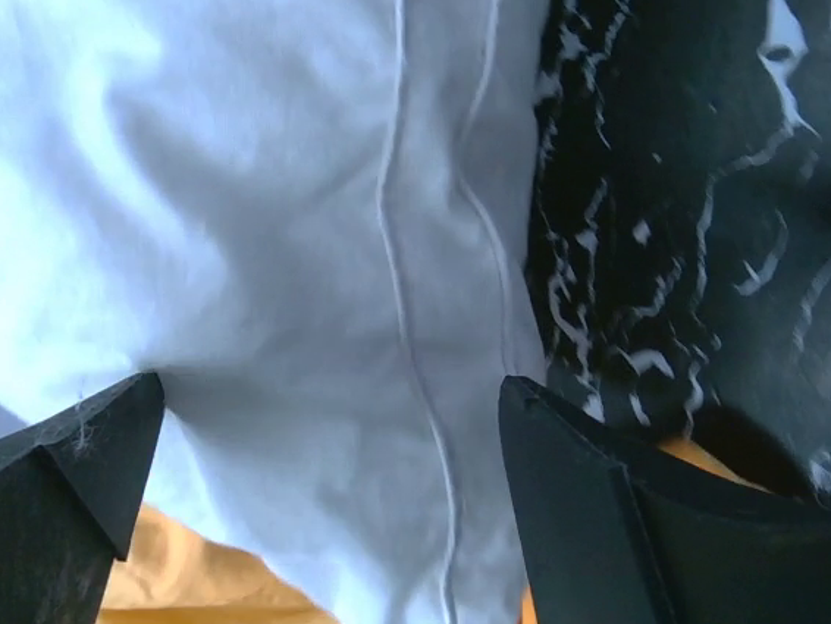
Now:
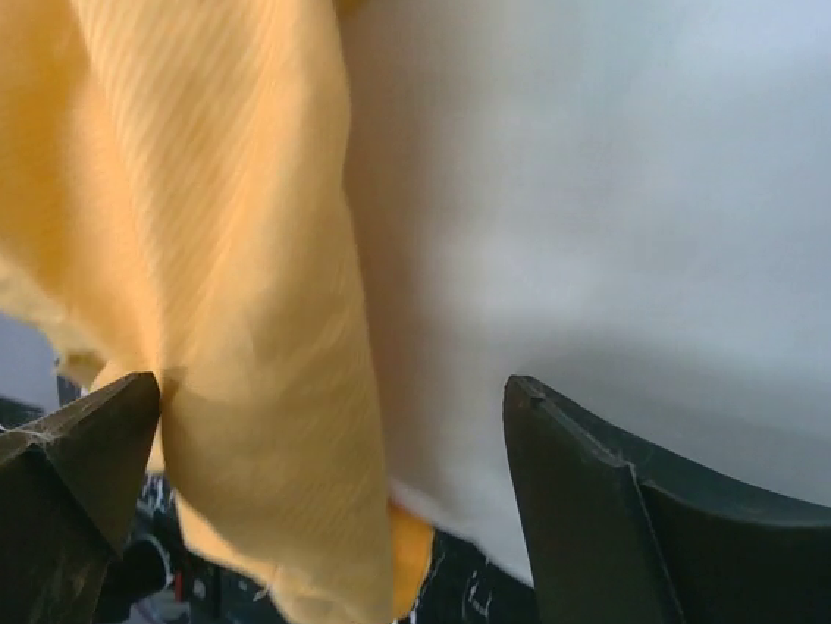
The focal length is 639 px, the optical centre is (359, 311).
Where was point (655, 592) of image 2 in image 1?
on the gripper
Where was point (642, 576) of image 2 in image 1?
on the gripper
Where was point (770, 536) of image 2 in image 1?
on the gripper
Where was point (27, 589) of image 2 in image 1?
on the gripper
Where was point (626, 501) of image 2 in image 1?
on the gripper
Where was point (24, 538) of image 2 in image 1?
on the gripper
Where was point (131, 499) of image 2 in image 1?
on the gripper
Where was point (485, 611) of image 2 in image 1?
out of view
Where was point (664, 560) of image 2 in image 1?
on the gripper
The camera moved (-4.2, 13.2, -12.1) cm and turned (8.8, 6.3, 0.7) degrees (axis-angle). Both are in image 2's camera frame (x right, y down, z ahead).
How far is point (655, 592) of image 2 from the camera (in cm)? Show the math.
Match in image 1: it moves with the camera, so can't triangulate
Depth by eye ≈ 7.5 cm
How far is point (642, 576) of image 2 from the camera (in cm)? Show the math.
Match in image 1: it moves with the camera, so can't triangulate
Depth by eye ≈ 7.9 cm
